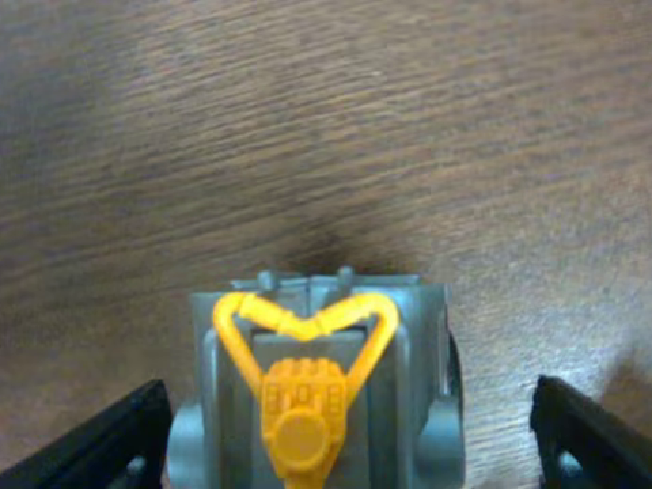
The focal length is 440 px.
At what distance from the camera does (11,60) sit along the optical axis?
149 mm

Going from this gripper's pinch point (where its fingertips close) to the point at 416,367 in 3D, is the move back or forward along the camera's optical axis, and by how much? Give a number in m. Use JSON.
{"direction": "back", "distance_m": 0.029}

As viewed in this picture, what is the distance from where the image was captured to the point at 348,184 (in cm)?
13.7

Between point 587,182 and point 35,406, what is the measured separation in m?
0.186

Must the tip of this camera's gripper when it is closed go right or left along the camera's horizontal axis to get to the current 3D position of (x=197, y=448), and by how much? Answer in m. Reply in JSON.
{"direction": "left", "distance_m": 0.025}

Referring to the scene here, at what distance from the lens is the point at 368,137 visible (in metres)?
0.138

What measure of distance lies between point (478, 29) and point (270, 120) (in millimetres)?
73

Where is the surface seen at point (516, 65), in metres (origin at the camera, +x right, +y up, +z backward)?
(0.061, 0.057, -0.137)

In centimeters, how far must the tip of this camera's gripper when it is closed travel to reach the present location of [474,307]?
5.8

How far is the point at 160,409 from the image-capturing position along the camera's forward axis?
80 millimetres

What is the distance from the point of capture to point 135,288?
0.140 metres

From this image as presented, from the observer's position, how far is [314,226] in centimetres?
13.7

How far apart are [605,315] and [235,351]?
0.118 metres

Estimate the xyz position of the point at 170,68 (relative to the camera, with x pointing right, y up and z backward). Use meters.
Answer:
(-0.051, 0.057, -0.145)

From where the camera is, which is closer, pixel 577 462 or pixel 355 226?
pixel 577 462

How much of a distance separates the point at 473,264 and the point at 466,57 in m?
0.066

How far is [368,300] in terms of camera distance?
0.062m

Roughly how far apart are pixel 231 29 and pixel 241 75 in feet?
0.054

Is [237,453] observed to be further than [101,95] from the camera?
No

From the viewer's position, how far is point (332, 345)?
0.061 meters

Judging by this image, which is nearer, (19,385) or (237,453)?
(237,453)

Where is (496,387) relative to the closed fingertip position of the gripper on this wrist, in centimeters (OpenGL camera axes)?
(4.8, -0.9, -3.6)

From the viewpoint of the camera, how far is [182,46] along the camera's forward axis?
0.475 ft

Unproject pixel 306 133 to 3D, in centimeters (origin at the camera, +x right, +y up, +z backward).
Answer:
(-0.6, 3.5, -13.9)

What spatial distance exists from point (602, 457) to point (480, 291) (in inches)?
2.93
